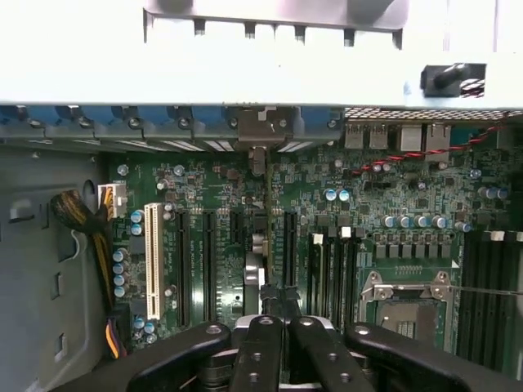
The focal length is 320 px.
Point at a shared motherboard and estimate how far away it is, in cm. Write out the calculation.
Pixel: (368, 244)
Opposite edges: (114, 242), (464, 246)
Size in pixels = sqrt((464 - 114)^2 + (246 - 242)^2) = 350 px
Physical size: about 27.5 cm
Depth = focal length * physical size / size in pixels = 320 * 27.5 / 350 = 25.1 cm
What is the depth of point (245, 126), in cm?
13.0
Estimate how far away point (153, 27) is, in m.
0.249
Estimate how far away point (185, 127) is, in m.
0.132
